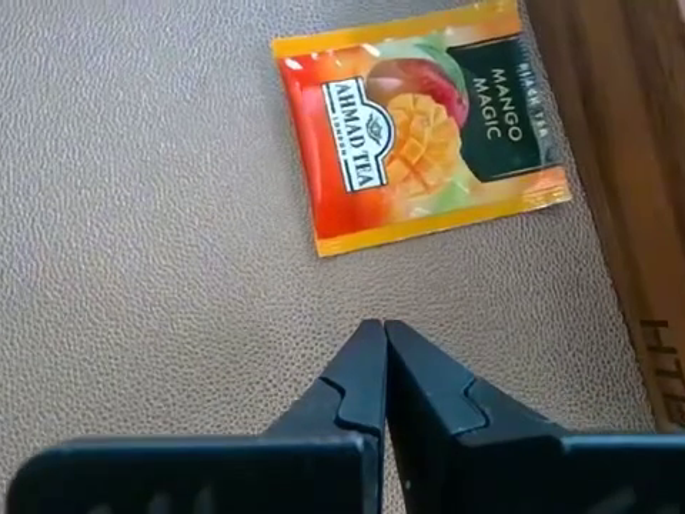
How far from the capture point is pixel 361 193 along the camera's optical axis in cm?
13.8

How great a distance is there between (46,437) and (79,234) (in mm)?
56

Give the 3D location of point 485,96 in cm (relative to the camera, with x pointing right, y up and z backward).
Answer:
(4.5, 5.0, -14.4)

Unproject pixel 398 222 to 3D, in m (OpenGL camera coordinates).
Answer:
(0.017, 0.010, -0.138)

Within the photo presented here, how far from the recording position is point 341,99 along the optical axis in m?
0.141

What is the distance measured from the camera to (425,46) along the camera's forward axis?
146 mm

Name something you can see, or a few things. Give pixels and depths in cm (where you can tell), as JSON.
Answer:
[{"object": "wooden box", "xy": [651, 214]}, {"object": "round mat", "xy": [96, 286], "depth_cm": 13.1}]

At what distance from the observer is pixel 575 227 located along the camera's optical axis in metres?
0.142

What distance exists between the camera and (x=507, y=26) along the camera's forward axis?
5.83 inches

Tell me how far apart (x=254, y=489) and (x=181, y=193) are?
11.5 cm

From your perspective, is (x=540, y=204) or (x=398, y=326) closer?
(x=398, y=326)

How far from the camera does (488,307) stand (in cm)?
13.7

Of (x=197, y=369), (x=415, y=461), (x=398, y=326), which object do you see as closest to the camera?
(x=415, y=461)

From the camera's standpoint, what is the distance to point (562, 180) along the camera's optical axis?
143mm

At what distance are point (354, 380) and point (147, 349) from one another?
0.264 feet

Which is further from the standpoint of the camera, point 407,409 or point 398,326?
point 398,326

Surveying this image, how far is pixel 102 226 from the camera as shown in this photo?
0.438ft

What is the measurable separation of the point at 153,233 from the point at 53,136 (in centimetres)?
4.2
